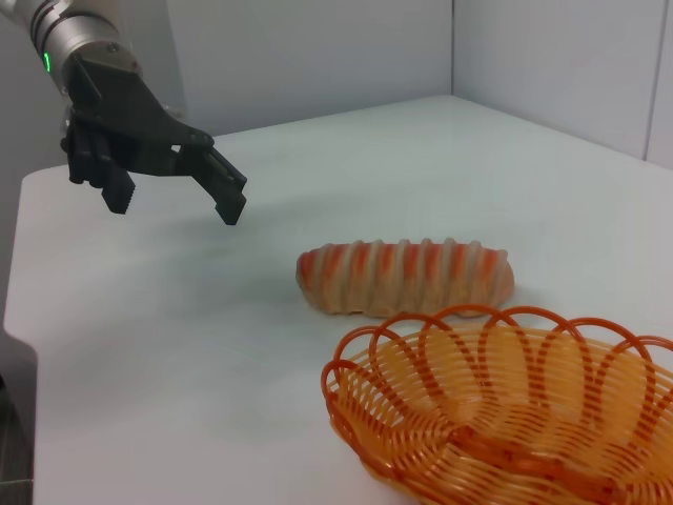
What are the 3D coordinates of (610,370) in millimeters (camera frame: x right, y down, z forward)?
(133, 59, 321)

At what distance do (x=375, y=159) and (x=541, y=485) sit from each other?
522 mm

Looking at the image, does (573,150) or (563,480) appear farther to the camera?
(573,150)

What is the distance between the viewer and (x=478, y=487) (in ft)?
0.952

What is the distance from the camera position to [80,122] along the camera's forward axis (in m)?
0.408

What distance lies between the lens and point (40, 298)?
1.699ft

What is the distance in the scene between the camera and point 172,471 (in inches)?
13.04

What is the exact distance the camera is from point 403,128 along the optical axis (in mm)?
869

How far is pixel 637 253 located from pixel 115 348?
394mm

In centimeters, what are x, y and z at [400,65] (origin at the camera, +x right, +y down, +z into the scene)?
(8.9, -29.7, 100.8)

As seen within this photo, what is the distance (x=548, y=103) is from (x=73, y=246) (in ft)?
1.916

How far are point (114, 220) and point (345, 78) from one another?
0.471 m

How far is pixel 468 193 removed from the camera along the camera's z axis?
25.26 inches

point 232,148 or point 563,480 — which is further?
point 232,148

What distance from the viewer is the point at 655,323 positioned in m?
0.410

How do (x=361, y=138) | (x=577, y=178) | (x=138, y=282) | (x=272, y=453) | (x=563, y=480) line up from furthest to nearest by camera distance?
(x=361, y=138), (x=577, y=178), (x=138, y=282), (x=272, y=453), (x=563, y=480)

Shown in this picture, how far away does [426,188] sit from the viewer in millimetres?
661

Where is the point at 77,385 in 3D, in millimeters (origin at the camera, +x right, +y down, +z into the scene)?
(-168, 84, 407)

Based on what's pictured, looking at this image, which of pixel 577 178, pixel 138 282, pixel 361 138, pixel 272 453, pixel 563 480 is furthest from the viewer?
pixel 361 138

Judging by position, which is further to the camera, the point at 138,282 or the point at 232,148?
the point at 232,148

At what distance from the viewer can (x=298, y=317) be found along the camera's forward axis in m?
0.455

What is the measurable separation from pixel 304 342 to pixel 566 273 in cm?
20.5

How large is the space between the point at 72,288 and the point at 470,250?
1.068 ft
